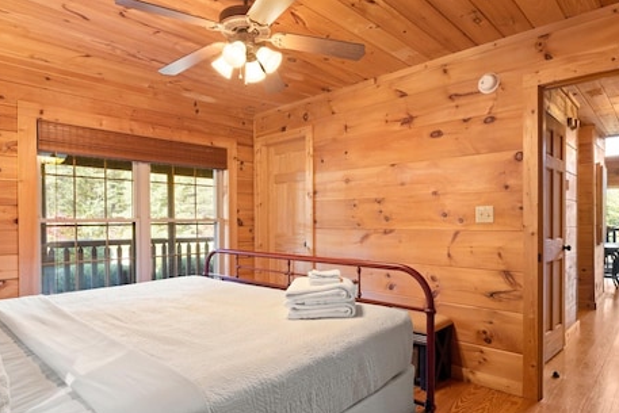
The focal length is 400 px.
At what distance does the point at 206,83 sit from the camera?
11.6ft

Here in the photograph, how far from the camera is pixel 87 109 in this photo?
11.0 ft

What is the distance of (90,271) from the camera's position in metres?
3.45

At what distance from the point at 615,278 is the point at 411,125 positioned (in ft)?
19.7

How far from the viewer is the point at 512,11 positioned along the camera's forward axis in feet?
7.99

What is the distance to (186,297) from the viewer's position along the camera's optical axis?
2.35m

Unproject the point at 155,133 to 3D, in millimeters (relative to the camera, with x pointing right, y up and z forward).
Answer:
(-1453, 681, 3775)

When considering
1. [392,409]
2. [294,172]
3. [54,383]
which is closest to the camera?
[54,383]

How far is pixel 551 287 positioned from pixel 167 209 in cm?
352

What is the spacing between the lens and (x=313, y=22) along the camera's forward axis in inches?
96.8

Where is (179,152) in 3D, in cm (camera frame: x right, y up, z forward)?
(-128, 53, 395)

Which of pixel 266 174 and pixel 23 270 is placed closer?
pixel 23 270

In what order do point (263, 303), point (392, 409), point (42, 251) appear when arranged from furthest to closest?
point (42, 251) → point (263, 303) → point (392, 409)

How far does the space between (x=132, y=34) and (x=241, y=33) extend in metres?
1.06

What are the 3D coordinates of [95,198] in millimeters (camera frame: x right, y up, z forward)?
(-1884, 68, 3501)

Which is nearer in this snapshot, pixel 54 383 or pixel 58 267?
pixel 54 383

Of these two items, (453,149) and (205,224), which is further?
(205,224)

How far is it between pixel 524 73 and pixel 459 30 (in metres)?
0.52

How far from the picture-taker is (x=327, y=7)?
2307mm

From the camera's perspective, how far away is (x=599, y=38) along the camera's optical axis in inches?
96.0

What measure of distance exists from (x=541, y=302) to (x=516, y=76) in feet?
4.93

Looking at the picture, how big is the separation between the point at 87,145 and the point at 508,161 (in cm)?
326

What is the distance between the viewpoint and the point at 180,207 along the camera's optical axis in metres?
4.08
